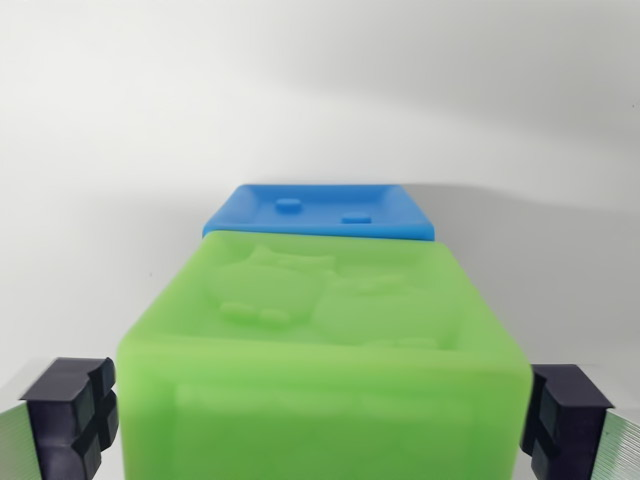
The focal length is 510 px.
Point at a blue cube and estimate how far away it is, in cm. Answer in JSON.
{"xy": [256, 214], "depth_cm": 13.3}
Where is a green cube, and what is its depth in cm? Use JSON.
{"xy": [294, 357], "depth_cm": 6.8}
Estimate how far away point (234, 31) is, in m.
0.153
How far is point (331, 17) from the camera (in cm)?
15.2
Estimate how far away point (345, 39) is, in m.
0.154
